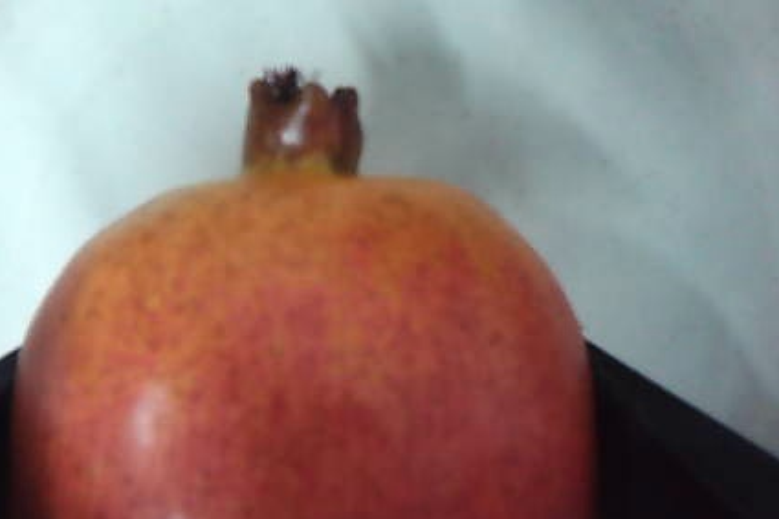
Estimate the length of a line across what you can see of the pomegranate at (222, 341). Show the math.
Physical span: about 6.8 cm
Edge pixels: (26, 341), (583, 341)
Apparent span = 583 - 26 = 557 px
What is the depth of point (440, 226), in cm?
9.6
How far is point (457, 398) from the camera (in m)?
0.085
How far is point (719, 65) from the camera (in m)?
0.148
